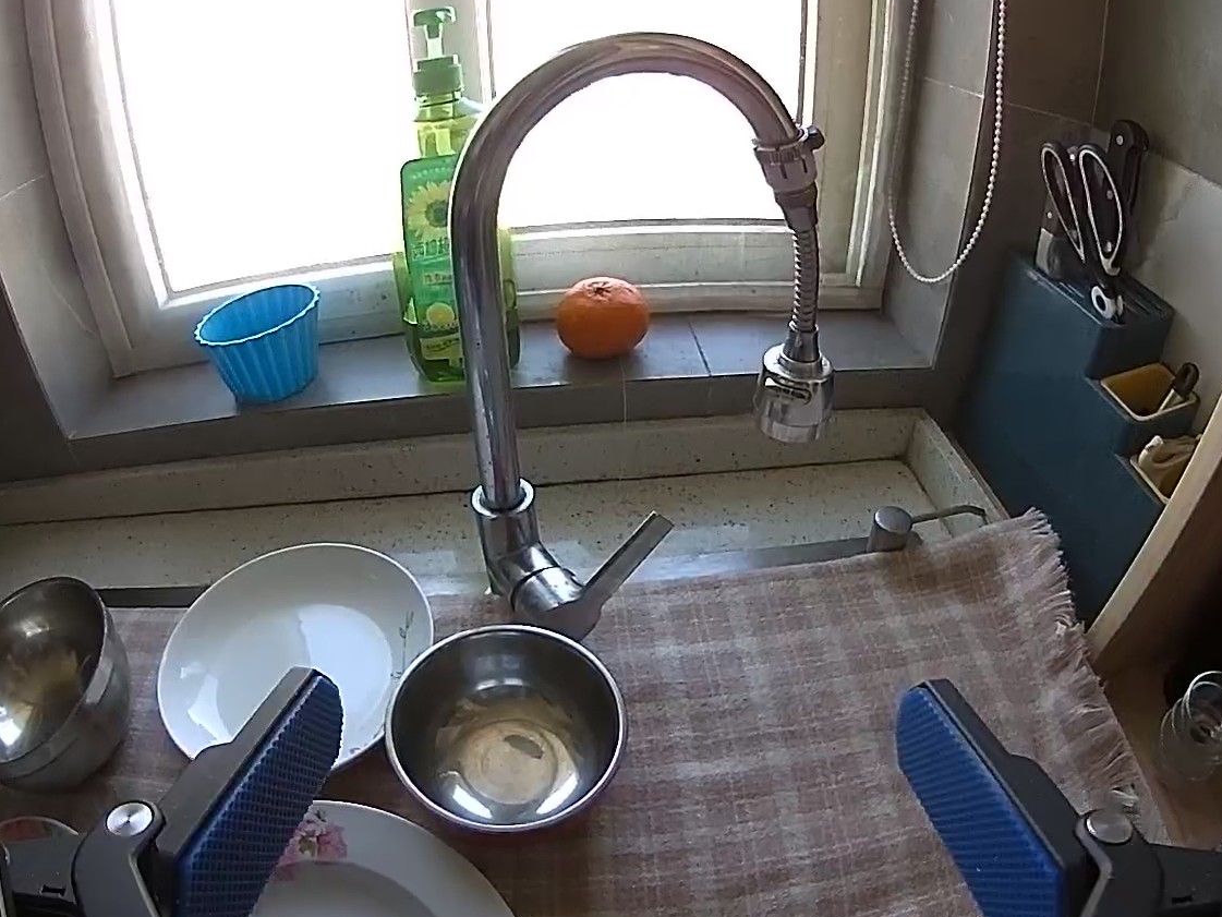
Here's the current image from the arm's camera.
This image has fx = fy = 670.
(1) Relative to the blue cup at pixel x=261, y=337, is the camera's pointing error a leftward one?
1) no
2) yes
Solution: 1)
(2) To give the orange at pixel x=600, y=317 more sideways clearance from the tall faucet, which way should the orange at pixel x=600, y=317 be slid in the image, left or right?
1) right
2) left
Solution: 2)
(3) Imagine looking back at the camera from the far side of the scene. Would the orange at pixel x=600, y=317 be on your right or left compared to the tall faucet?
1) left
2) right
Solution: 2)
(4) When the blue cup is dragged toward the photo's centre, which side of it leads, left or right?
1) right
2) left
Solution: 1)
